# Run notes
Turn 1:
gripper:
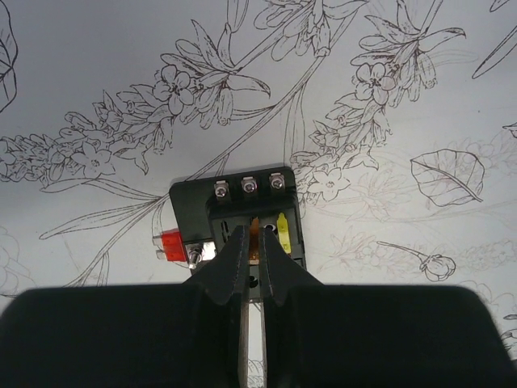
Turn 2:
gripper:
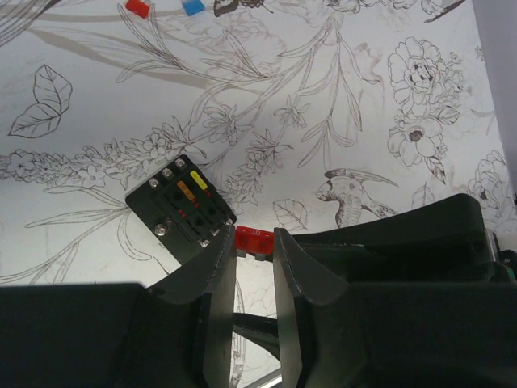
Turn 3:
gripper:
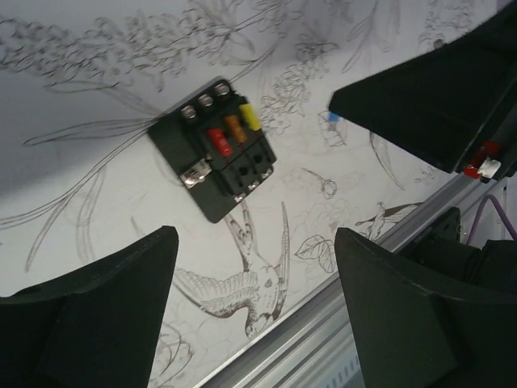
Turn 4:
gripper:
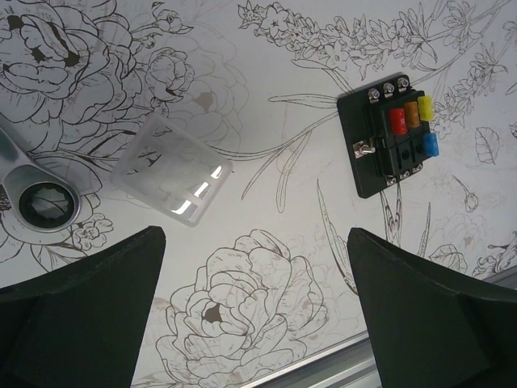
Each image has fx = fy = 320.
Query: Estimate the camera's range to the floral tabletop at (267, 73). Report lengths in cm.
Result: 21.9 cm
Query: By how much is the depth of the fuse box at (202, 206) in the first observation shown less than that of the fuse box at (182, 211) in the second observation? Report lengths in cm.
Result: 10.7 cm
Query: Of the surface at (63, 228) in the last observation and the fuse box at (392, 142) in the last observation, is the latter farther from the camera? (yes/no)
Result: yes
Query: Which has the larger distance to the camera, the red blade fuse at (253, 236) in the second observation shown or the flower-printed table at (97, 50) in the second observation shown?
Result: the flower-printed table
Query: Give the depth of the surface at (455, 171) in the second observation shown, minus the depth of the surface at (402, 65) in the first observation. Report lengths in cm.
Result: 28.6 cm
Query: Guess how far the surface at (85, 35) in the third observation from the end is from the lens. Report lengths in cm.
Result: 27.8 cm
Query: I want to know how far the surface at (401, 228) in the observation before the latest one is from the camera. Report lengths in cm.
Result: 41.6 cm
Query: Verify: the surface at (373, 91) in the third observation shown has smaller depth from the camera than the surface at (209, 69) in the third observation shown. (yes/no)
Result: yes
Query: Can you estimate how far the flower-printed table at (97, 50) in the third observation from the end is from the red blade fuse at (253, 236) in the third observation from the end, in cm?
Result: 24.4 cm
